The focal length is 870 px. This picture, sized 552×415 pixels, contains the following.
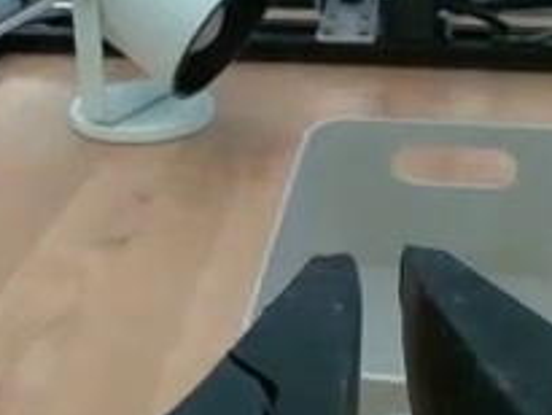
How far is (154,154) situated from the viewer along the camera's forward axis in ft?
1.894

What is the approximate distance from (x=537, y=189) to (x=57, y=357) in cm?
23.3

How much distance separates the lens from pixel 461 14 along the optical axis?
757 mm

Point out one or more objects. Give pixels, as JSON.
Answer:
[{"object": "clear rectangular tray", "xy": [459, 219]}]

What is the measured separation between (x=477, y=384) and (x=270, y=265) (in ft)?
0.779

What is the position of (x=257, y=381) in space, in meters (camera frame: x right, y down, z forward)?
(-0.001, 0.014, 0.072)

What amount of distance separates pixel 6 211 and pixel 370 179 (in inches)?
8.65

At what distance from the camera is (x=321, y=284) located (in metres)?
0.094

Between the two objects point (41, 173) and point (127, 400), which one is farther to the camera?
point (41, 173)

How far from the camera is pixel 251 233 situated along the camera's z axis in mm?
486

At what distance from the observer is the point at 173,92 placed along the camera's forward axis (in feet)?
1.891

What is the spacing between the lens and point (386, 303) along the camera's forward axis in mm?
418

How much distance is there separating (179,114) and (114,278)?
7.62 inches

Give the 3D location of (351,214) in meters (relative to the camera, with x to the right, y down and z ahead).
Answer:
(0.037, 0.003, 0.431)

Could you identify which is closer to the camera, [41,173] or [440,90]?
[41,173]

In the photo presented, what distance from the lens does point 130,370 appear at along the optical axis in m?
0.380

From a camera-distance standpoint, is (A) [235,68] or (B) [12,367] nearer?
(B) [12,367]

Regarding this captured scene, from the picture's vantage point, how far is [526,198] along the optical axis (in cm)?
41.9
